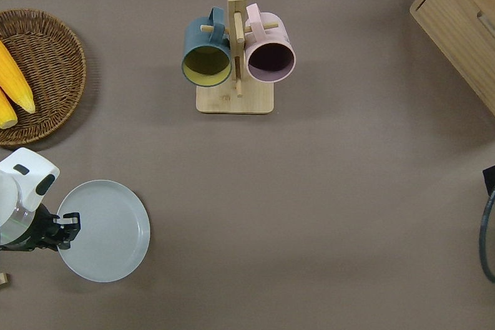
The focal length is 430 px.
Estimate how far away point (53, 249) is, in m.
0.729
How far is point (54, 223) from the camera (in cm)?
64.0
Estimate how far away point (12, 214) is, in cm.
53.0
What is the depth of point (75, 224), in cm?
66.0
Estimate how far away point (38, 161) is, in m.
0.583
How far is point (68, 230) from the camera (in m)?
0.665
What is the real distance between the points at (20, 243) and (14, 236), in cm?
4.4
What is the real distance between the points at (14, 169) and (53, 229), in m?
0.121
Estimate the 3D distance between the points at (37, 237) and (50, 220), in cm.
3.1
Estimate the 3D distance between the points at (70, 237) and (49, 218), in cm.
7.8
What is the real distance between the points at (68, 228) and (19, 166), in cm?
13.7
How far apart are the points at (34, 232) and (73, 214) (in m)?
0.077
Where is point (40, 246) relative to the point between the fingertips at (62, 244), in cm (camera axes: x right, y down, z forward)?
-1.2, -0.8, -5.3
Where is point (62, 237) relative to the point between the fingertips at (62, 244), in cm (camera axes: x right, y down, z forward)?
2.0, -2.0, -4.9
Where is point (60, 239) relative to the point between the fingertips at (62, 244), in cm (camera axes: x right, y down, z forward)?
2.1, -1.8, -5.5
